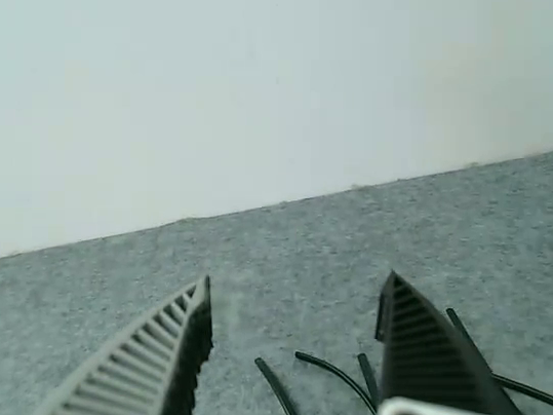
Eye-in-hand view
Which object has the greater depth, the spot at pixel column 146, row 90 or the spot at pixel column 321, row 317? -> The spot at pixel column 146, row 90 is more distant.
What's the depth of the spot at pixel column 285, row 204 in this frame? Round it. -> 48 cm from the camera.
Report the depth value at the spot at pixel column 108, row 97. Round it. -> Roughly 42 cm.
Could you estimate how far the spot at pixel column 234, row 316 is from the camera? Round it. -> Maybe 35 cm.
Work out how far the spot at pixel column 506, row 202 is from the camera's viewpoint. Round it. -> It's about 40 cm away.
Need depth of the spot at pixel column 203, row 183 from the camera. Round it. -> About 47 cm from the camera.
How far does the spot at pixel column 321, row 317 sit from the spot at pixel column 285, row 204? Round it. -> I'd say 17 cm.
